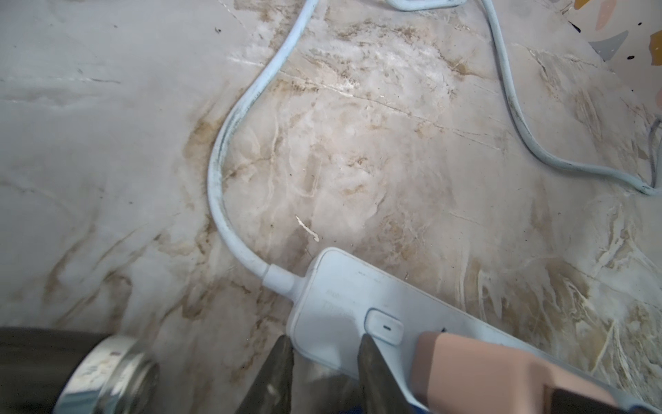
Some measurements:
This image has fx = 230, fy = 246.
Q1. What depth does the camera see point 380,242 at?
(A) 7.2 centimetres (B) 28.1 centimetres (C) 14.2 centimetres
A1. (C) 14.2 centimetres

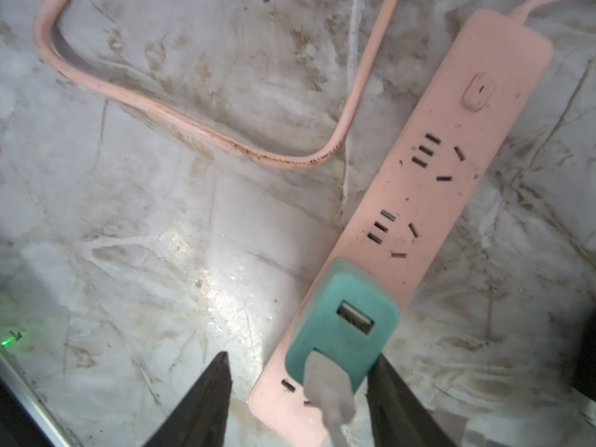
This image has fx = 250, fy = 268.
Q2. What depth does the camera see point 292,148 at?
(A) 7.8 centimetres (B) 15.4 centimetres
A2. (B) 15.4 centimetres

